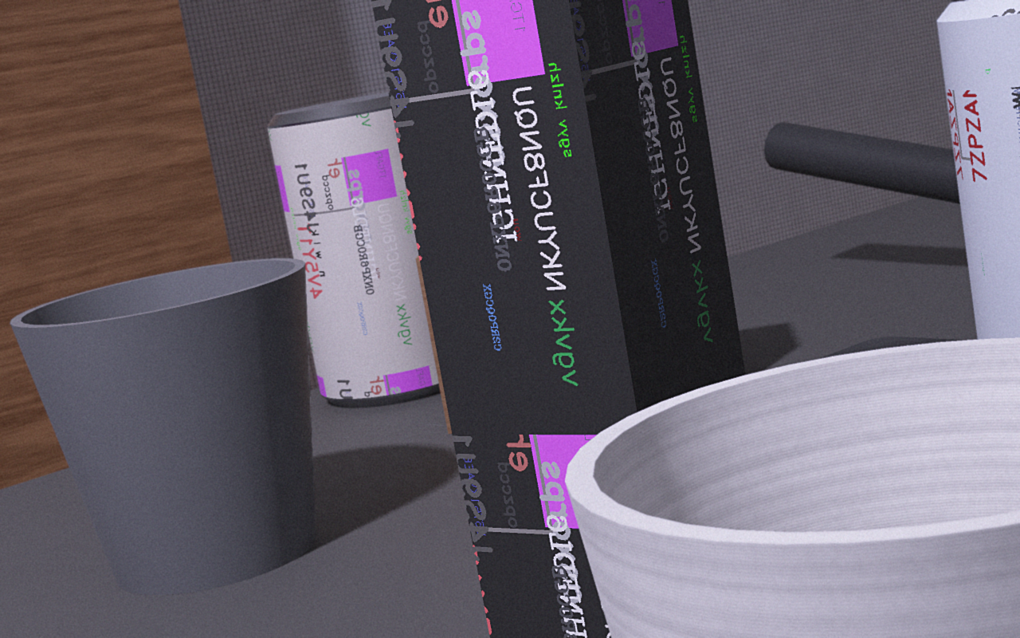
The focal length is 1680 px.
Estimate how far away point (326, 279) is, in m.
0.67
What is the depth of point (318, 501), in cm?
55.6
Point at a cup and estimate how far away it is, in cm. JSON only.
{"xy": [185, 419], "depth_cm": 46.7}
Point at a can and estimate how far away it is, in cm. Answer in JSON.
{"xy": [355, 250], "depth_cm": 66.7}
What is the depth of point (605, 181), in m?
0.29
